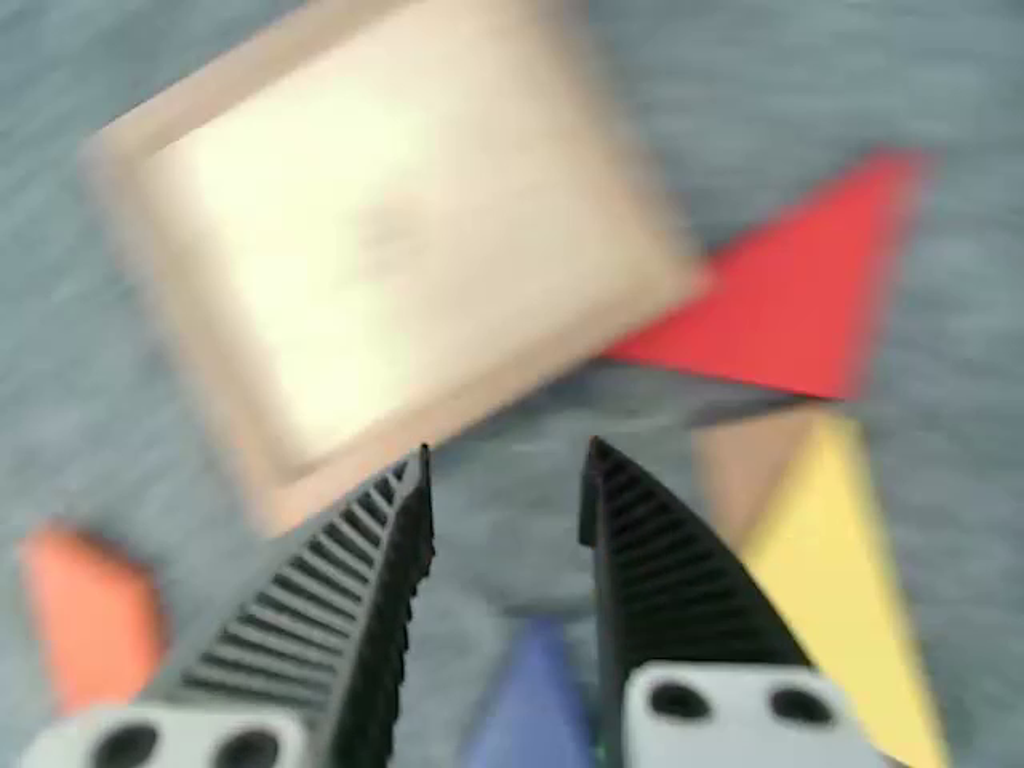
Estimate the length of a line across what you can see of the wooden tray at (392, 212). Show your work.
Physical size: about 13.5 cm
Opposite edges: (175, 335), (601, 96)
Size in pixels = sqrt((601 - 175)^2 + (335 - 96)^2) = 488 px
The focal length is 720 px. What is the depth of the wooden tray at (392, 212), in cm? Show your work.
Depth = focal length * physical size / size in pixels = 720 * 13.5 / 488 = 19.9 cm
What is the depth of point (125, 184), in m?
0.204
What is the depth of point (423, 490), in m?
0.116
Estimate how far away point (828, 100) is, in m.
0.196
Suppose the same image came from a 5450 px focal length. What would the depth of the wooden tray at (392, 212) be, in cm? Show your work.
Depth = focal length * physical size / size in pixels = 5450 * 13.5 / 488 = 150.8 cm
